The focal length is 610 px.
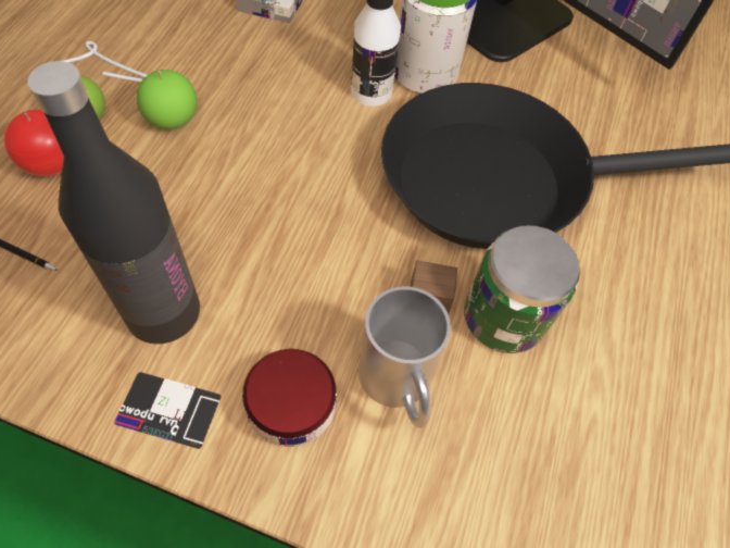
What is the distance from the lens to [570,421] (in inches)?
23.12

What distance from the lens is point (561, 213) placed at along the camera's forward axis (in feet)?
2.272

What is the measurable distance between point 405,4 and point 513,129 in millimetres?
200

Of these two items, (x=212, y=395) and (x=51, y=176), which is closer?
(x=212, y=395)

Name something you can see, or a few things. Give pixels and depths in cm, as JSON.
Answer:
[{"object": "pan", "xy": [505, 162], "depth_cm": 74.7}, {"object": "jar", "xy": [520, 288], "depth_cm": 53.0}, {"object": "card", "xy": [168, 410], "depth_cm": 56.5}, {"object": "mug", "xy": [405, 337], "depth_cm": 60.4}]

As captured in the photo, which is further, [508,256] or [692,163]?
[692,163]

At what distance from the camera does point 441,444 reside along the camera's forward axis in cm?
56.7

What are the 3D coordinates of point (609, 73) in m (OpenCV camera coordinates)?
(0.335, -0.274, 0.849)

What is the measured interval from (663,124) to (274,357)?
1.940ft

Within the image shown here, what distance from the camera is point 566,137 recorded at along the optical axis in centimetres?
73.3

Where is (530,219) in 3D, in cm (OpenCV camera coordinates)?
(18.9, -6.2, 70.5)

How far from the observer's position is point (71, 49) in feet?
2.661

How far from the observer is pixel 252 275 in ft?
2.123

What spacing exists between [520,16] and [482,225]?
0.378 meters

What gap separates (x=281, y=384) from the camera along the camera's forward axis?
1.805 ft

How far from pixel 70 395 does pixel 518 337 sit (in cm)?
42.7

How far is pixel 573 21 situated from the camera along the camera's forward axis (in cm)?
90.3
